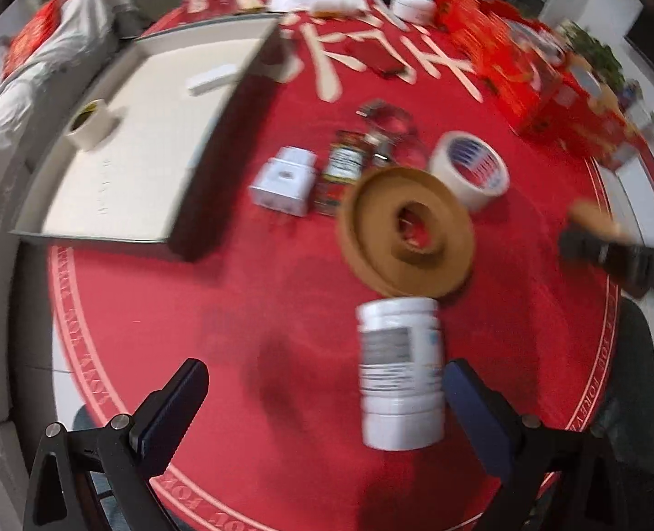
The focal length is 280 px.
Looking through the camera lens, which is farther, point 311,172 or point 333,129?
point 333,129

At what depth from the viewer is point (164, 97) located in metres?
0.20

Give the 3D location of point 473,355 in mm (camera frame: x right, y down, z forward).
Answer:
(89, 53, 147)

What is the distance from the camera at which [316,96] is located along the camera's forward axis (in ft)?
0.68

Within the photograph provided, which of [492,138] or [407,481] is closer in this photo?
[407,481]

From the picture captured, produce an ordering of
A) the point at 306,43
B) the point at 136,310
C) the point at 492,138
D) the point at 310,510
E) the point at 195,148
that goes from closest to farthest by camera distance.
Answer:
the point at 310,510 → the point at 136,310 → the point at 195,148 → the point at 492,138 → the point at 306,43

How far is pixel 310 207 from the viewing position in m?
0.17

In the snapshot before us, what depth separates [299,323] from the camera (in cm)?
15.0

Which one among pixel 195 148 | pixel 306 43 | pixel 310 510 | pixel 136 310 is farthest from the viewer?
pixel 306 43

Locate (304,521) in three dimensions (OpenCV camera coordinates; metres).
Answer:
(-0.013, 0.148, 0.112)

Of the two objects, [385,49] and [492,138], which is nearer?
[492,138]

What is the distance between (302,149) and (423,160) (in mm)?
89

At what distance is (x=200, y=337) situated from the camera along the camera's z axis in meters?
0.14

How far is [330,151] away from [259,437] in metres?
0.19

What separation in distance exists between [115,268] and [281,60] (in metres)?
0.24

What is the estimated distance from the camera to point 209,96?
202 millimetres

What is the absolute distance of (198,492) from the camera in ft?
0.37

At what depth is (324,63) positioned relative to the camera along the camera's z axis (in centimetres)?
22.6

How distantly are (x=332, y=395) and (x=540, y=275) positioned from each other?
6.79 inches

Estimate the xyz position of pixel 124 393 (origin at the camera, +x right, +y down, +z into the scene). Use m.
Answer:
(-0.128, 0.079, 0.130)

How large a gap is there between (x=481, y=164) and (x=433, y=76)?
136mm

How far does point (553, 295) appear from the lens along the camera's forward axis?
0.532ft

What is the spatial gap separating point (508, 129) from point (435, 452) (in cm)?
28.6
